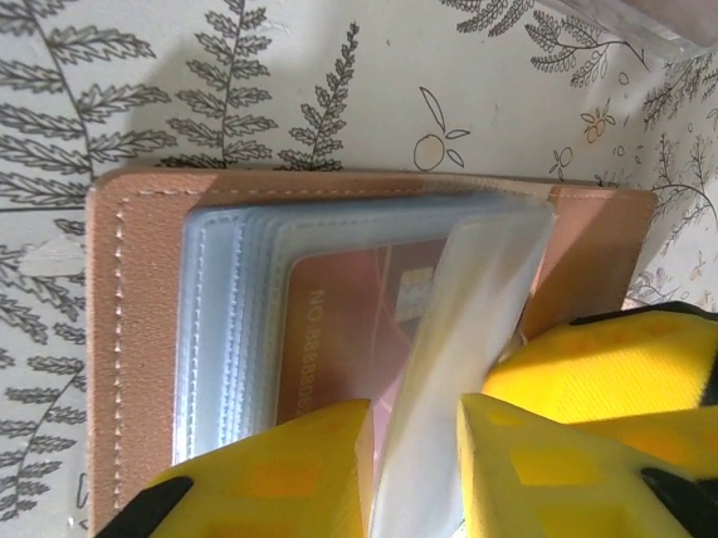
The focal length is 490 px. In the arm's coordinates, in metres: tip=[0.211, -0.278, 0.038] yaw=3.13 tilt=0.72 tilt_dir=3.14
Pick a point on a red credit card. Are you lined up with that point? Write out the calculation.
Red credit card: at (352, 316)
Going straight down, the gripper lands at: (385, 394)
Error right in the picture ~ -0.007 m
Error up in the picture ~ 0.023 m
Picture right, in the arm's axes = (cos(yaw), sin(yaw)) = (cos(3.13), sin(3.13)) = (-1.000, 0.012)
Picture up, in the arm's axes = (-sin(yaw), cos(yaw)) = (-0.012, -1.000)
Move = error right * picture right + error up * picture up = -0.007 * (-1.000, 0.012) + 0.023 * (-0.012, -1.000) = (0.007, -0.023) m
Goal = tip + move = (0.211, -0.278) + (0.007, -0.023) = (0.218, -0.301) m
Length of the move = sqrt(0.007**2 + (-0.023)**2) = 0.024 m
Lined up (within 0.02 m)? 0.024 >= 0.02, so no
